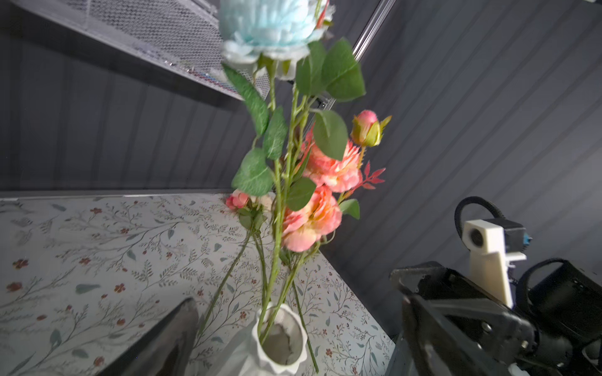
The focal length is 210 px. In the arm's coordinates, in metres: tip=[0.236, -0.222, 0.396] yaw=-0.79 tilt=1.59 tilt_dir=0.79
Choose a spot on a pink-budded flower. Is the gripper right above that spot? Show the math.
Pink-budded flower: at (312, 222)
Where the gripper would land: below the picture
Gap right in the picture ≈ 0.026 m
Gap up in the picture ≈ 0.112 m
Picture right, in the arm's axes = (cos(yaw), sin(yaw)) = (cos(-0.79), sin(-0.79)) = (0.704, -0.710)
Picture up, in the arm's axes = (-sin(yaw), cos(yaw)) = (0.710, 0.704)
Move = gap right × picture right + gap up × picture up = 0.026 × (0.704, -0.710) + 0.112 × (0.710, 0.704) = (0.098, 0.060) m
Goal = tip + move = (0.236, -0.222) + (0.098, 0.060) = (0.334, -0.162) m
Length of the move = √(0.098² + 0.060²) = 0.115 m
Lined up (within 0.02 m)? 0.115 ≥ 0.02, so no
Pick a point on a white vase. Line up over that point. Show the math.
White vase: at (243, 359)
Where the gripper would land: below the picture
Gap right in the picture ≈ 0.032 m
Gap up in the picture ≈ 0.071 m
Picture right, in the arm's axes = (cos(yaw), sin(yaw)) = (cos(-0.79), sin(-0.79)) = (0.704, -0.710)
Picture up, in the arm's axes = (-sin(yaw), cos(yaw)) = (0.710, 0.704)
Move = gap right × picture right + gap up × picture up = 0.032 × (0.704, -0.710) + 0.071 × (0.710, 0.704) = (0.073, 0.027) m
Goal = tip + move = (0.236, -0.222) + (0.073, 0.027) = (0.309, -0.195) m
Length of the move = √(0.073² + 0.027²) = 0.078 m
Lined up before moving (within 0.02 m)? 0.078 ≥ 0.02, so no
